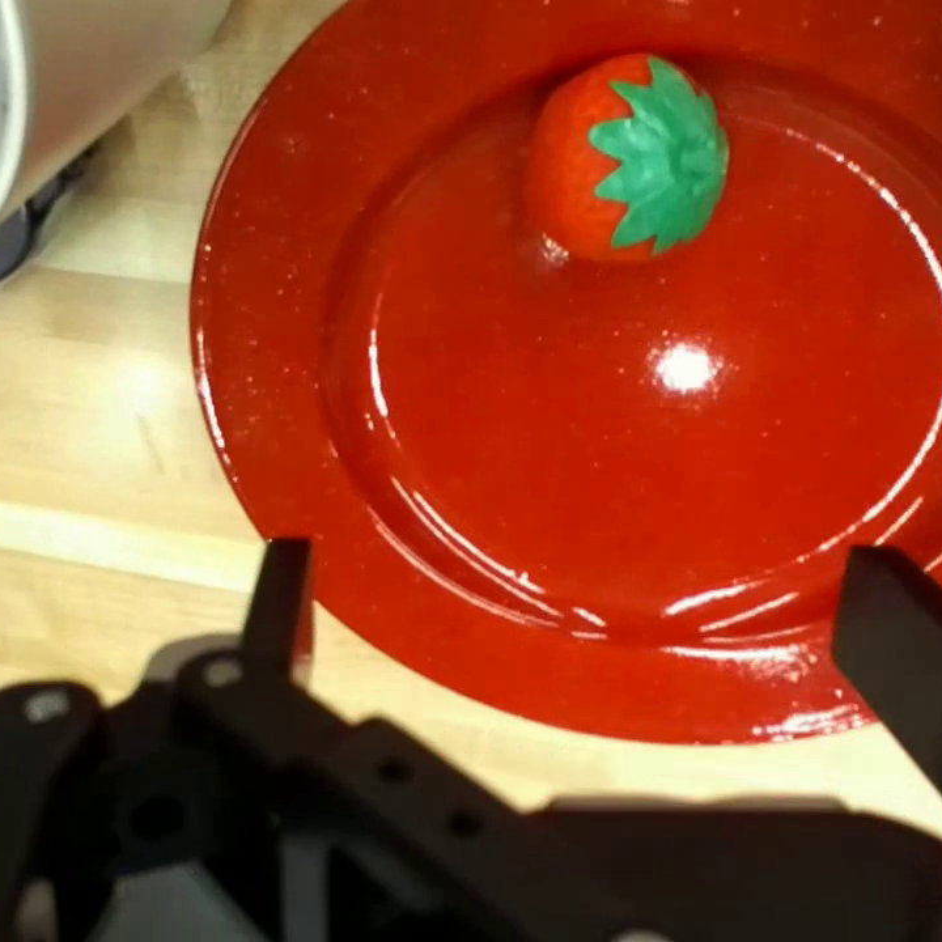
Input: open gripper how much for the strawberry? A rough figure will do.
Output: 0.04 metres.
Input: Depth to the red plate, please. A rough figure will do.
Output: 0.28 metres.
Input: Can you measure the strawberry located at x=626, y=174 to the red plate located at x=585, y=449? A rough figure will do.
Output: 0.10 metres.
